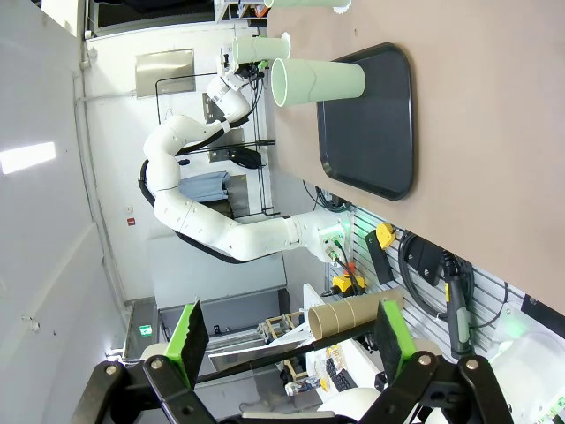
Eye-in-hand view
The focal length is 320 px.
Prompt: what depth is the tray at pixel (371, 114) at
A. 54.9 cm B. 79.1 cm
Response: A

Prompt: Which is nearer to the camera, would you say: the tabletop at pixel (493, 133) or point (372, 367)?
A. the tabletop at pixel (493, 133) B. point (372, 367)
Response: A

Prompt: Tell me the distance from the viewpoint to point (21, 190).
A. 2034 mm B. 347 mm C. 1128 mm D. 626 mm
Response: A

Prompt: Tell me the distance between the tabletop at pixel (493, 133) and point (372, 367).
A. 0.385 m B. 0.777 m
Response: B

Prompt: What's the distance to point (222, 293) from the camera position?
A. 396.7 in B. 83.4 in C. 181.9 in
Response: C

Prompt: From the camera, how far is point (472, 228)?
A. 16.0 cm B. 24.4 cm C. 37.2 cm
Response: C

